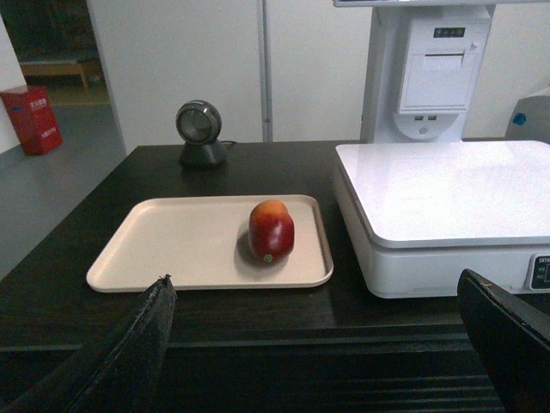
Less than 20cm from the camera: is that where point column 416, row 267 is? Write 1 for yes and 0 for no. 0
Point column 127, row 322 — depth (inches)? The camera is 3.1in from point column 127, row 322.
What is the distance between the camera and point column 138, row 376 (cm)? Close to 8.0cm.
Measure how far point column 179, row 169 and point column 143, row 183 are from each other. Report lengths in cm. Approximately 8.4cm.
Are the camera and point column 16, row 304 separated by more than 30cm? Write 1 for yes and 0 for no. 1
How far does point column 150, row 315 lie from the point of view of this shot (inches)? I'd say 3.3in.
